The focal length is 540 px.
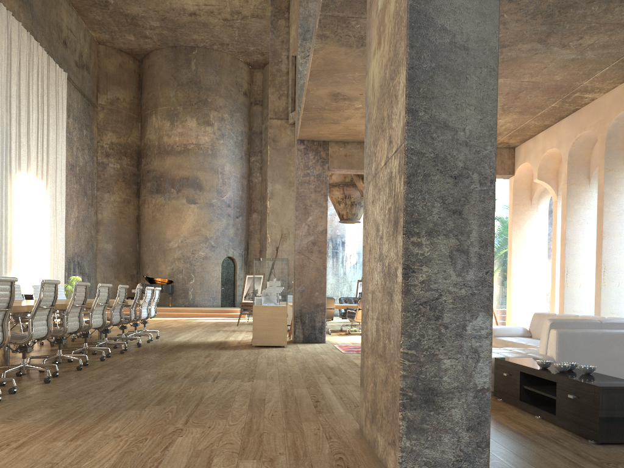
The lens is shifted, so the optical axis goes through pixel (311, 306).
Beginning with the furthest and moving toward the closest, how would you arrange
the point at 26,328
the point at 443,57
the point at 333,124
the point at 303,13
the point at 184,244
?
the point at 184,244
the point at 303,13
the point at 333,124
the point at 26,328
the point at 443,57

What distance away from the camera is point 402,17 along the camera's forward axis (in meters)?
2.59

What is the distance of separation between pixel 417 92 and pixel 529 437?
2.29 metres

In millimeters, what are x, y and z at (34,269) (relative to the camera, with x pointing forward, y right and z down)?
(16684, -8648, -1165)

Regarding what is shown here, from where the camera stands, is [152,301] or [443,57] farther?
[152,301]

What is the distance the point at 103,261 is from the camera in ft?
76.5

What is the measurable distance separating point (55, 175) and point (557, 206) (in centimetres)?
1586

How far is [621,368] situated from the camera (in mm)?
5062

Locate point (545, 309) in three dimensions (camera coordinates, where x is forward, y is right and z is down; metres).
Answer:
(29.30, 12.79, 0.19)

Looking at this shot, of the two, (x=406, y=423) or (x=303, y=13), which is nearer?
(x=406, y=423)

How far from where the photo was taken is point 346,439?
11.1 feet

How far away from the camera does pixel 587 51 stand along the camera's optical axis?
20.8 feet

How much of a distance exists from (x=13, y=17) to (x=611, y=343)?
17366 millimetres

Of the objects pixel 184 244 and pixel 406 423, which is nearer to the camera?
pixel 406 423

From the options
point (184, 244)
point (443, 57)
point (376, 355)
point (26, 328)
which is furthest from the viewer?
point (184, 244)

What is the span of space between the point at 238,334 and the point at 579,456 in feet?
31.3

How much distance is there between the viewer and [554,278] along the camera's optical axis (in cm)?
964

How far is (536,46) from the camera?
6.24 metres

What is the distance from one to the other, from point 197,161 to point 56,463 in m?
21.9

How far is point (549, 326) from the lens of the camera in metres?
5.14

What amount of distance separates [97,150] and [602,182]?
68.8 ft

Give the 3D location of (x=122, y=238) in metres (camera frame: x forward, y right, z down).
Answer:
(23.89, -8.44, -3.03)

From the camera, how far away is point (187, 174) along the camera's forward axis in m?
23.1
